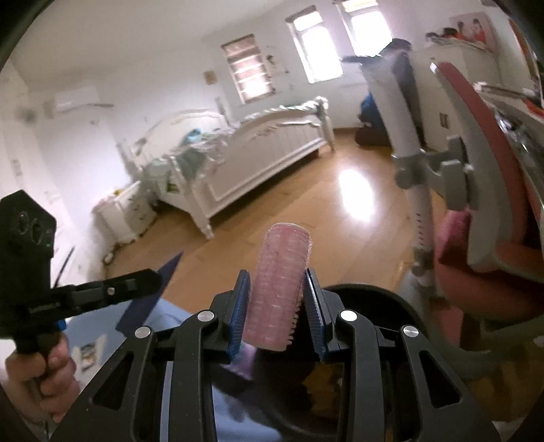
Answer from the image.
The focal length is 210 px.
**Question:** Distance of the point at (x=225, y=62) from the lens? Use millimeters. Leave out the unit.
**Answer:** 3049

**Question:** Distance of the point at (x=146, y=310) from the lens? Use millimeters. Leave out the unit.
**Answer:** 133

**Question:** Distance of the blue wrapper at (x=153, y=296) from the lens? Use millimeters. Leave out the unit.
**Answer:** 134

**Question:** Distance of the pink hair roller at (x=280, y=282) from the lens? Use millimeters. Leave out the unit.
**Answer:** 109

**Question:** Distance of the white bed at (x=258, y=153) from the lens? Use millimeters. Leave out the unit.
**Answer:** 1765

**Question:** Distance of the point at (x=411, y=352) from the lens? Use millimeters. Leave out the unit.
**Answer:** 54

